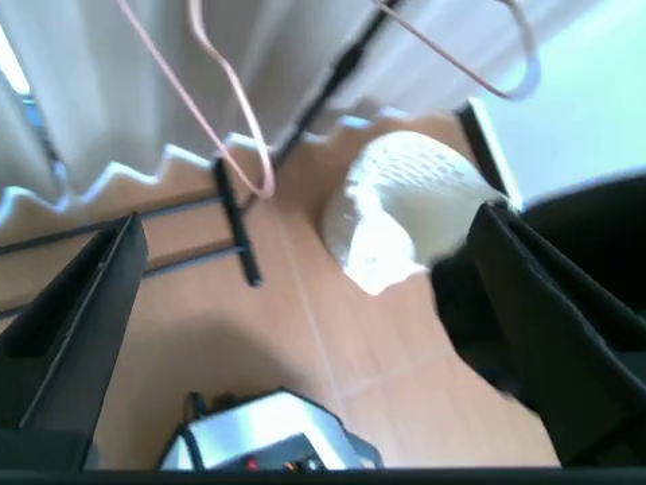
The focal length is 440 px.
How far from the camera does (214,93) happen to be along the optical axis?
96.1cm

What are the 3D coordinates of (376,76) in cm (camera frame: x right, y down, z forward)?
(13.1, -41.8, 112.1)

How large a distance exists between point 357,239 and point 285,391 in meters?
0.38

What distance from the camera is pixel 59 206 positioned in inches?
44.16

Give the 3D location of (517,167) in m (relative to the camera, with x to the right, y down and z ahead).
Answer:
(0.652, -0.253, 1.555)

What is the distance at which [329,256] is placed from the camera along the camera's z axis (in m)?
1.36

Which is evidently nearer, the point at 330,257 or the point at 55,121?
the point at 55,121

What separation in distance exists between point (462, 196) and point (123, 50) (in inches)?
36.83

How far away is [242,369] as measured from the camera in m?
1.18

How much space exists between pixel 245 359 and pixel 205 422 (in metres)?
0.28

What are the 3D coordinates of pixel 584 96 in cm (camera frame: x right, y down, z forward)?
(73.3, -41.2, 131.2)

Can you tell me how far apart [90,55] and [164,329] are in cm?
68.5

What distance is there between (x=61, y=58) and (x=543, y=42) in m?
1.26

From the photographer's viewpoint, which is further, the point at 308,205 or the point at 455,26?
the point at 308,205

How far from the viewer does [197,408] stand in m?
0.99

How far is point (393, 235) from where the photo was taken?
1.10 m

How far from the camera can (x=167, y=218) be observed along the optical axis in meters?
1.21

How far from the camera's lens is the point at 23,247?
1064 millimetres

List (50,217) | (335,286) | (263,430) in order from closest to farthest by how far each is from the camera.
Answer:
(263,430) → (50,217) → (335,286)

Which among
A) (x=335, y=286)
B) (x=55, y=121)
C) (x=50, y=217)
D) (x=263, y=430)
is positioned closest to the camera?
(x=55, y=121)

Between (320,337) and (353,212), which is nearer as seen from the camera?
(353,212)

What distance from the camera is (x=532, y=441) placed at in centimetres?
147.0

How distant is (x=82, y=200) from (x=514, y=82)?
54.52 inches
